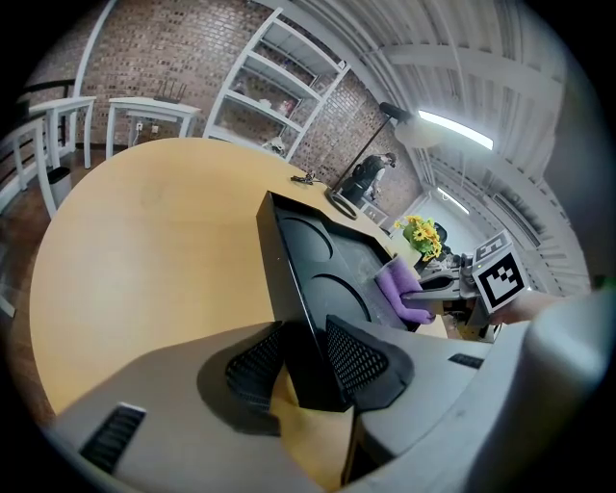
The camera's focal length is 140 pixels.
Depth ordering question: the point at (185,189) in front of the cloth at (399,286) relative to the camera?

yes

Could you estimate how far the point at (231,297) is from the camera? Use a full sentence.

Looking through the camera, the point at (231,297) is about 0.11 metres away.

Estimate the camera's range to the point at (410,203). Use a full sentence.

Relative to the camera, the point at (410,203) sits at a depth of 4.37 metres.

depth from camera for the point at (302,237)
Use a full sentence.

From the lens, the point at (302,237) is about 0.18 metres away.

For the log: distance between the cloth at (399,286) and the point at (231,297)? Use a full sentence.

The real-world distance between the cloth at (399,286) and the point at (231,297) is approximately 0.25 metres.

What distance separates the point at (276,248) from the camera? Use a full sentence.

The camera's distance to the point at (276,248) comes out to 0.14 metres.

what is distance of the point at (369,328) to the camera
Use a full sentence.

Measured from the camera, the point at (369,328) is 0.08 metres away.

